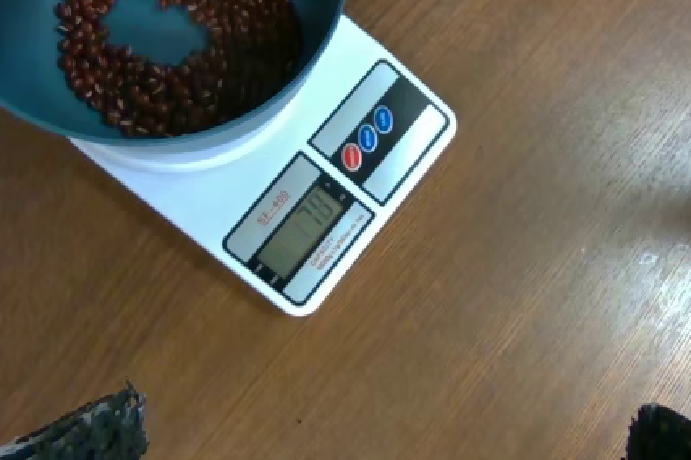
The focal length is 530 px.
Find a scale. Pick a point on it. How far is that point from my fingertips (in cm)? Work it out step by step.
Where the fingertips would meet: pixel (390, 430), depth ≈ 9.5 cm
Scale: pixel (285, 196), depth ≈ 28.9 cm
Ahead = object depth − fingertip depth = 28.9 − 9.5 = 19.4 cm
Right of the fingertips ≈ -6.0 cm
Down from the fingertips ≈ -6.0 cm
Straight-line distance = √(ahead² + right² + down²) = √(19.4² + (-6.0)² + (-6.0)²) = 21.2 cm
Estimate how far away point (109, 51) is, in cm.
26.1
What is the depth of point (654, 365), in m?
0.333
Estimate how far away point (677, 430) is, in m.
0.085
